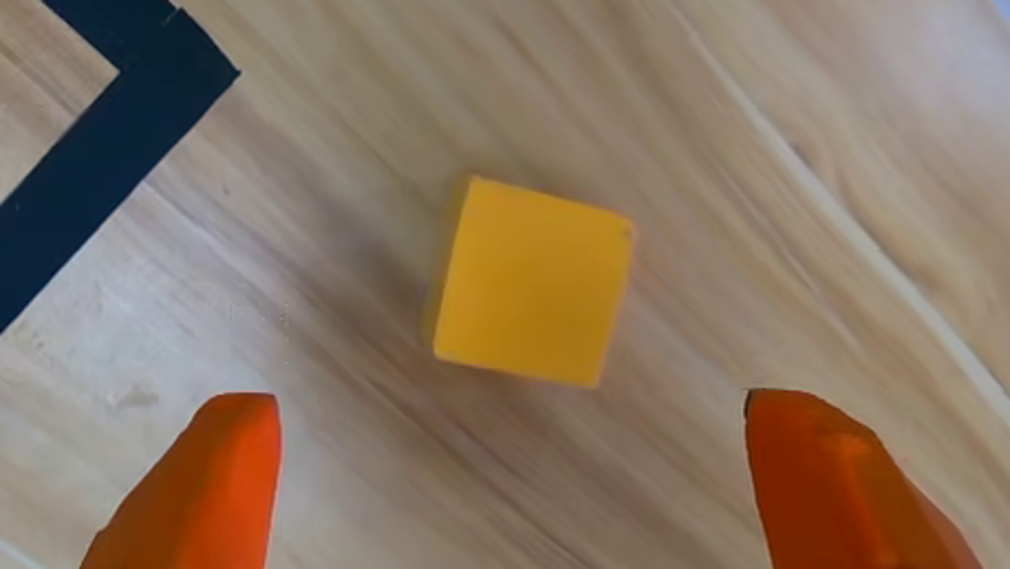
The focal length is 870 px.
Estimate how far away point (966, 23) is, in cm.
22.8
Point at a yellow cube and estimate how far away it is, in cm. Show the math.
Pixel: (536, 283)
Endpoints: (510, 372), (552, 194)
Apparent span = √((552 - 510)² + (372 - 194)²) = 183 px
Real span ≈ 3.9 cm
Depth = focal length · real span / apparent span = 870 · 3.9 / 183 = 18.5 cm
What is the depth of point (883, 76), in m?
0.228
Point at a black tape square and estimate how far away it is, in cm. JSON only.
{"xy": [65, 190], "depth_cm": 20.6}
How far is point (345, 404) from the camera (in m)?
0.228
